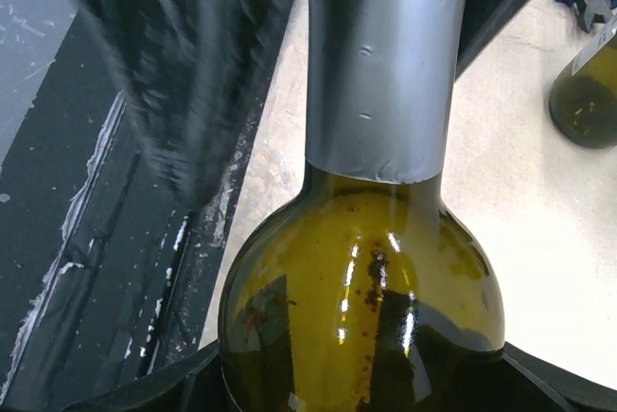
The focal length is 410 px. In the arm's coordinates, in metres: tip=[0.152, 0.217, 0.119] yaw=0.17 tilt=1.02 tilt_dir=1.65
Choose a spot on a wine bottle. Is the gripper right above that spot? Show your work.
Wine bottle: pixel (361, 313)
Spot straight below the gripper: (358, 333)
Error right in the picture ≈ -0.010 m
Error up in the picture ≈ 0.002 m
Picture right, in the arm's axes = (cos(yaw), sin(yaw)) = (cos(0.17), sin(0.17)) = (0.986, 0.169)
Picture up, in the arm's axes = (-sin(yaw), cos(yaw)) = (-0.169, 0.986)
Move = error right · picture right + error up · picture up = -0.010 · (0.986, 0.169) + 0.002 · (-0.169, 0.986) = (-0.010, 0.000) m
Target = tip + move = (0.152, 0.217) + (-0.010, 0.000) = (0.142, 0.217) m
Length of the move = √((-0.010)² + 0.000²) = 0.010 m
Lined up (within 0.02 m)? 0.010 < 0.02, so yes
